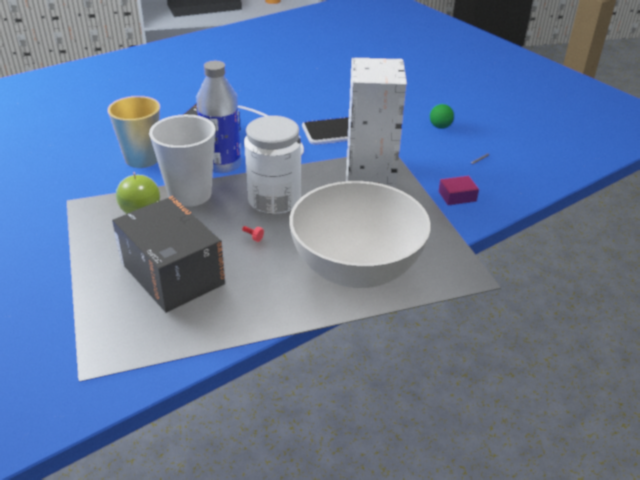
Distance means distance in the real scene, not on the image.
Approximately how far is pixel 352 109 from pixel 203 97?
240 mm

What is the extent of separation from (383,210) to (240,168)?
0.892 ft

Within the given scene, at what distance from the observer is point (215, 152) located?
1055mm

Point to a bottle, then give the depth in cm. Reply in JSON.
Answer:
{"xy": [221, 116], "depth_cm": 101.8}

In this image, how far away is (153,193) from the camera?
95.8 cm

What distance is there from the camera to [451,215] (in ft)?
3.286

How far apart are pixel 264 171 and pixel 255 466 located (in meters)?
0.990

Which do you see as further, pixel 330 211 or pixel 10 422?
pixel 330 211

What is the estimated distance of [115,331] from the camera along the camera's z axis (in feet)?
2.647

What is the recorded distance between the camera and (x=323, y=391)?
1.875 meters

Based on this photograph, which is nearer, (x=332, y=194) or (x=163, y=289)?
(x=163, y=289)

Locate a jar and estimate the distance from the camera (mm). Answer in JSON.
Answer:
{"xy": [273, 164], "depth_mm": 934}

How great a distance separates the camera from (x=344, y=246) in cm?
93.0

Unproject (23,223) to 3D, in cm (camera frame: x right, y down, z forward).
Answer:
(-41.4, -2.3, 96.8)

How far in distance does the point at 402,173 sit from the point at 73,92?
0.640 m

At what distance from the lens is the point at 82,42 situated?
10.554 ft

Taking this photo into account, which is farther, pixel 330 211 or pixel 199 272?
pixel 330 211

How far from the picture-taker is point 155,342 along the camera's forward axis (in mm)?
794

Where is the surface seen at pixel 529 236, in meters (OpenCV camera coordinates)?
(0.733, -0.012, 2.428)
